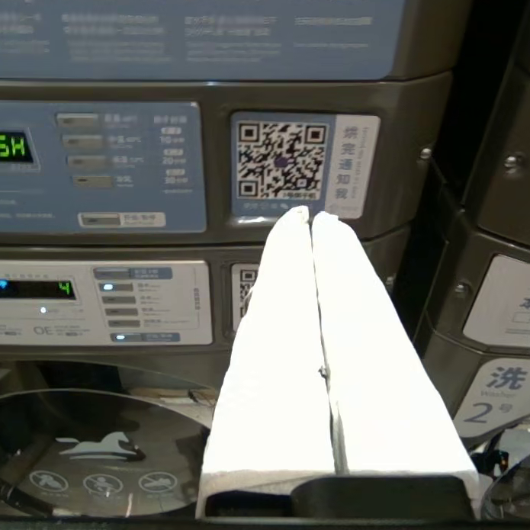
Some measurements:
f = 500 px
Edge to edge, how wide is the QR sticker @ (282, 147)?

6.2cm

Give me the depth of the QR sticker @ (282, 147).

It's about 34.4cm away.

